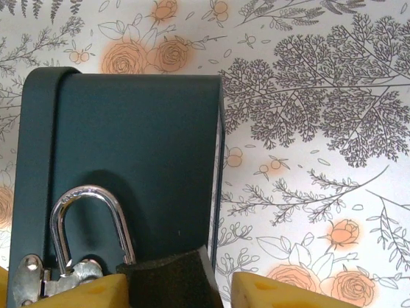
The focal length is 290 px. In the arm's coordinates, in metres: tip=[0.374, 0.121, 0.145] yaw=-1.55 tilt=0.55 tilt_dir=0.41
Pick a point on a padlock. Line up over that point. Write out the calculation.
Padlock: at (164, 299)
Going straight down, the gripper lands at: (182, 283)
Offset right in the image ≈ -0.006 m
Offset up in the image ≈ -0.006 m
Image right, in the arm's axes = (cos(yaw), sin(yaw)) = (cos(-1.55), sin(-1.55)) = (0.021, -1.000)
Image up, in the arm's axes = (-sin(yaw), cos(yaw)) = (1.000, 0.021)
Move = offset right × image right + offset up × image up = -0.006 × (0.021, -1.000) + (-0.006) × (1.000, 0.021) = (-0.006, 0.006) m
Target = tip + move = (0.374, 0.121) + (-0.006, 0.006) = (0.368, 0.127) m
Length of the move = √((-0.006)² + 0.006²) = 0.008 m
Already lined up (within 0.02 m)? 0.008 < 0.02, so yes
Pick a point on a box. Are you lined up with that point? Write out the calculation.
Box: at (138, 132)
Going straight down, the gripper lands at: (182, 283)
Offset right in the image ≈ -0.015 m
Offset up in the image ≈ 0.051 m
Image right, in the arm's axes = (cos(yaw), sin(yaw)) = (cos(-1.55), sin(-1.55)) = (0.021, -1.000)
Image up, in the arm's axes = (-sin(yaw), cos(yaw)) = (1.000, 0.021)
Move = offset right × image right + offset up × image up = -0.015 × (0.021, -1.000) + 0.051 × (1.000, 0.021) = (0.051, 0.016) m
Target = tip + move = (0.374, 0.121) + (0.051, 0.016) = (0.425, 0.137) m
Length of the move = √(0.051² + 0.016²) = 0.053 m
Lined up (within 0.02 m)? 0.053 ≥ 0.02, so no
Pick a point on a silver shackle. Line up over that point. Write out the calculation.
Silver shackle: at (90, 221)
Going straight down, the gripper lands at: (182, 283)
Offset right in the image ≈ -0.034 m
Offset up in the image ≈ 0.021 m
Image right, in the arm's axes = (cos(yaw), sin(yaw)) = (cos(-1.55), sin(-1.55)) = (0.021, -1.000)
Image up, in the arm's axes = (-sin(yaw), cos(yaw)) = (1.000, 0.021)
Move = offset right × image right + offset up × image up = -0.034 × (0.021, -1.000) + 0.021 × (1.000, 0.021) = (0.020, 0.034) m
Target = tip + move = (0.374, 0.121) + (0.020, 0.034) = (0.394, 0.155) m
Length of the move = √(0.020² + 0.034²) = 0.039 m
Already lined up (within 0.02 m)? 0.039 ≥ 0.02, so no
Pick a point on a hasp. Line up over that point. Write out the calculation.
Hasp: at (73, 280)
Going straight down, the gripper lands at: (182, 283)
Offset right in the image ≈ -0.039 m
Offset up in the image ≈ 0.000 m
Image right, in the arm's axes = (cos(yaw), sin(yaw)) = (cos(-1.55), sin(-1.55)) = (0.021, -1.000)
Image up, in the arm's axes = (-sin(yaw), cos(yaw)) = (1.000, 0.021)
Move = offset right × image right + offset up × image up = -0.039 × (0.021, -1.000) + 0.000 × (1.000, 0.021) = (-0.001, 0.039) m
Target = tip + move = (0.374, 0.121) + (-0.001, 0.039) = (0.373, 0.160) m
Length of the move = √((-0.001)² + 0.039²) = 0.039 m
Already lined up (within 0.02 m)? 0.039 ≥ 0.02, so no
